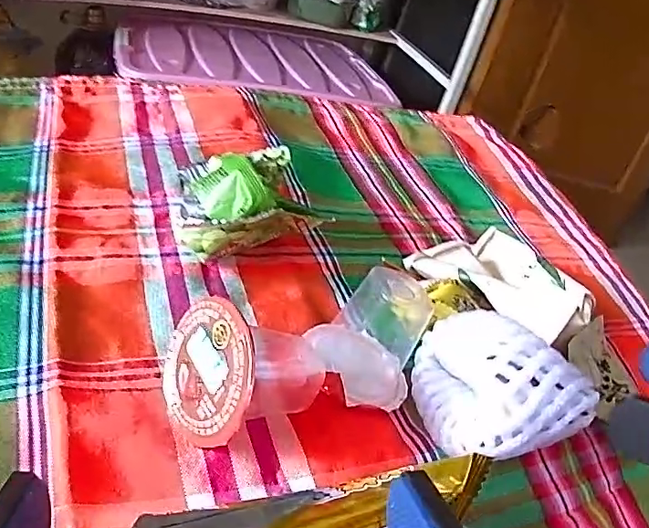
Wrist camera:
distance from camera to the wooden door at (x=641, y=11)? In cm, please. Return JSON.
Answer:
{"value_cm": 112.6}
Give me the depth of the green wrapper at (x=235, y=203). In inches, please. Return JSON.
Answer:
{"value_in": 9.2}
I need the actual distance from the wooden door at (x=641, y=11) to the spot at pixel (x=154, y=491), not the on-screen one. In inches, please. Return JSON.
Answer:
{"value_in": 57.9}
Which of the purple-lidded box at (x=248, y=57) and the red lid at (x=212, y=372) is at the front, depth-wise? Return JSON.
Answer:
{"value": "red lid"}
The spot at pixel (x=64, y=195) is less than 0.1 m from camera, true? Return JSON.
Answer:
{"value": false}
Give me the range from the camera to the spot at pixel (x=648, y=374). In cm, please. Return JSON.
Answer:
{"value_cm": 19.7}
